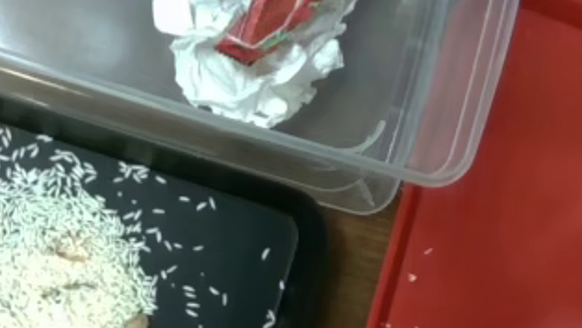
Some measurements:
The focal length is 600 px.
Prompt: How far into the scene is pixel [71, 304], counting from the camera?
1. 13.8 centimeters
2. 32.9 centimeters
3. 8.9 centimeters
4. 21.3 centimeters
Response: 2

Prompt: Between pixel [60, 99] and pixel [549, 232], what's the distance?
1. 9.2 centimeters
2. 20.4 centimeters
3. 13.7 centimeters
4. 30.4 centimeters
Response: 4

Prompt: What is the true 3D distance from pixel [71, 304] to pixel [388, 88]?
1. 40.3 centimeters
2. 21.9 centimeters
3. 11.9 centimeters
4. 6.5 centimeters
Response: 2

